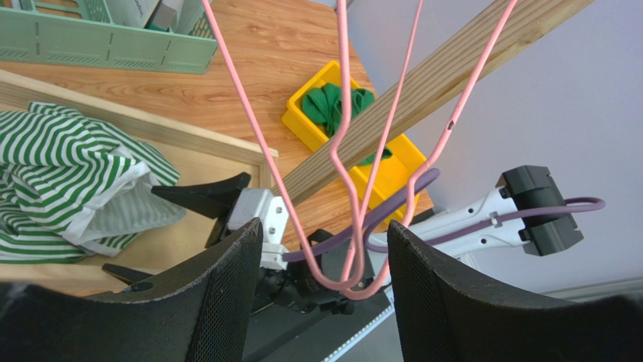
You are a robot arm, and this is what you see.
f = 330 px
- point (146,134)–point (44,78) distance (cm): 15
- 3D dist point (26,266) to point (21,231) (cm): 4
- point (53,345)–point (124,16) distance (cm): 59
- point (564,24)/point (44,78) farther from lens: point (564,24)
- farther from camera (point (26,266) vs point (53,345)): point (26,266)
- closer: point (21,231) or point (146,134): point (21,231)
